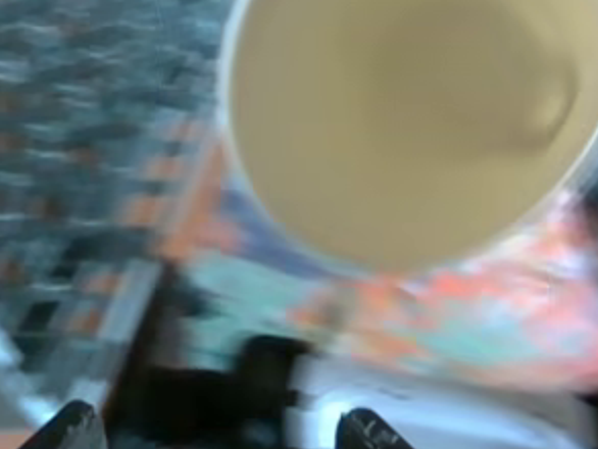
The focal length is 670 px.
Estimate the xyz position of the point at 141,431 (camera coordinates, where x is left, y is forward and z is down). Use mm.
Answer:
(127, 528, 166)

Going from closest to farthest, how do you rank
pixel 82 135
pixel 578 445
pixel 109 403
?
pixel 578 445 < pixel 82 135 < pixel 109 403

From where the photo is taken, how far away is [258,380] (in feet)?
1.648

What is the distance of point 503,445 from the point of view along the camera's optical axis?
462 mm

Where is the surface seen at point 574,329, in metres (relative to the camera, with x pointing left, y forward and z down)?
(-0.390, 1.002, 0.149)

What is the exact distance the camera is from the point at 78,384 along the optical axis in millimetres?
368

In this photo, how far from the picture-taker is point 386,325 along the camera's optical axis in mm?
1095

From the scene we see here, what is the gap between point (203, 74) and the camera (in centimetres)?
62.5

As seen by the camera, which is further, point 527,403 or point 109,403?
point 109,403

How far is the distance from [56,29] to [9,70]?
0.213 feet

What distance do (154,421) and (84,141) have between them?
22.9 centimetres

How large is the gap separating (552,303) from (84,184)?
76.2cm

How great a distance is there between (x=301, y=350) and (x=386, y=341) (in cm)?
58.7

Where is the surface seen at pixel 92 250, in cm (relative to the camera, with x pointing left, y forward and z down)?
(14.6, 45.7, 1.8)

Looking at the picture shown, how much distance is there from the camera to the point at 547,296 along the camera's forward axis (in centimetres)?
102.2

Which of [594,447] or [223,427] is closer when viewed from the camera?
[594,447]

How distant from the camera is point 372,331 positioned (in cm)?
110.0

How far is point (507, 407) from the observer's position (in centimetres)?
48.1

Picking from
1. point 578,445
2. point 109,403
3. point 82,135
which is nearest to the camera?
point 578,445

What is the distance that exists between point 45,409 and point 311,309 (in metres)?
0.821

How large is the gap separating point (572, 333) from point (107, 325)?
790 millimetres

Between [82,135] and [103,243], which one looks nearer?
[103,243]

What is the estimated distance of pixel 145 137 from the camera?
0.550 m
